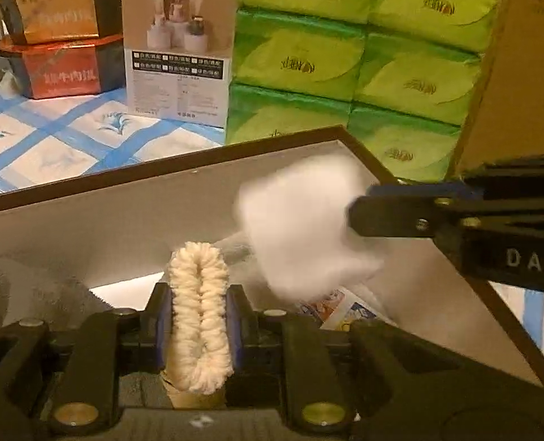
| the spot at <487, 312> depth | 9.0 inches. |
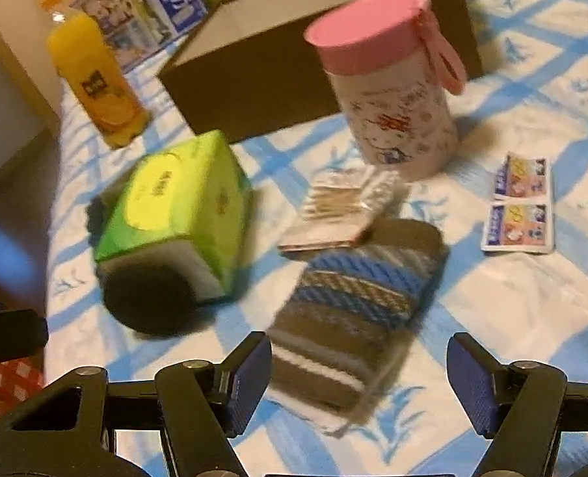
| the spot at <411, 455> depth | 9.5 inches. |
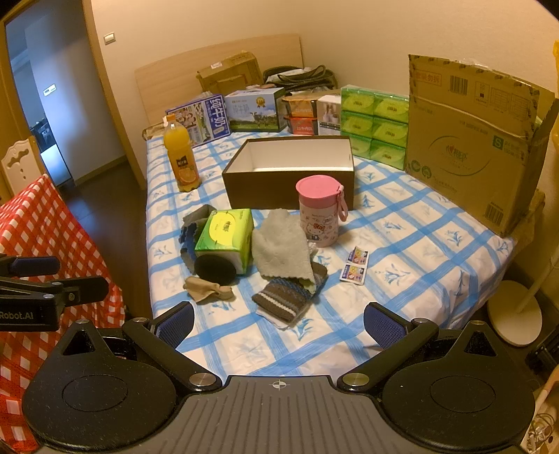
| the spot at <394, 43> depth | 40.1 inches. |
